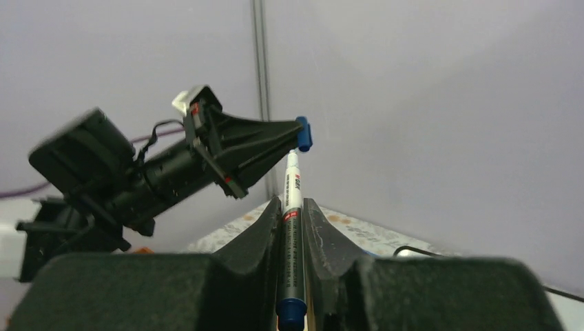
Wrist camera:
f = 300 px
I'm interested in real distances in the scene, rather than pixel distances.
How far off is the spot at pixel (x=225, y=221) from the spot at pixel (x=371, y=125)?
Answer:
My estimate is 529 millimeters.
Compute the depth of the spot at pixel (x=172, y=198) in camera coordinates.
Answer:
It's 305 millimeters away.
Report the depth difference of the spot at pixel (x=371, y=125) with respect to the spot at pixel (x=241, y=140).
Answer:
My estimate is 478 millimeters.
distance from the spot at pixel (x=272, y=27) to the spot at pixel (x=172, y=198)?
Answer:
It comes to 724 millimeters.
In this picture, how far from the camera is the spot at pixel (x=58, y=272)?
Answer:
I'd say 33 millimeters.
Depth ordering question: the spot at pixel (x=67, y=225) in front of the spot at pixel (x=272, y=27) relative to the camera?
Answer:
yes
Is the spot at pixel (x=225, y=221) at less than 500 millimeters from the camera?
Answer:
no
